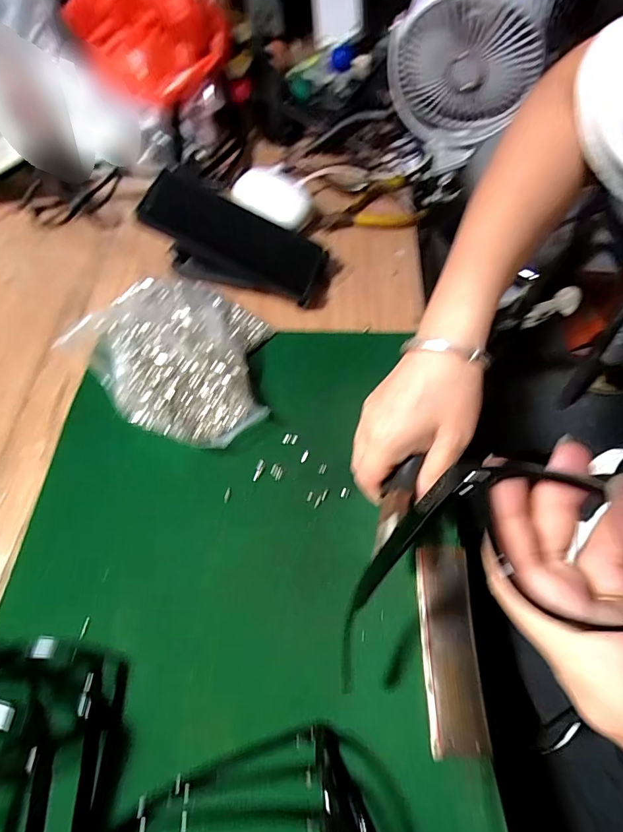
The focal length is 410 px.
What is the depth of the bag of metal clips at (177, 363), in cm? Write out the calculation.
Edges: (129, 287), (260, 422)
True size ≈ 16.0 cm
Size in pixels = √((260 - 129)² + (422 - 287)²) = 188 px
Depth = focal length × true size / size in pixels = 410 × 16.0 / 188 = 34.9 cm
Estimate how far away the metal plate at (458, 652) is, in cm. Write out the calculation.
Edges: (437, 543), (462, 757)
True size ≈ 13.7 cm
Size in pixels = √((462 - 437)² + (757 - 543)²) = 215 px
Depth = focal length × true size / size in pixels = 410 × 13.7 / 215 = 26.1 cm
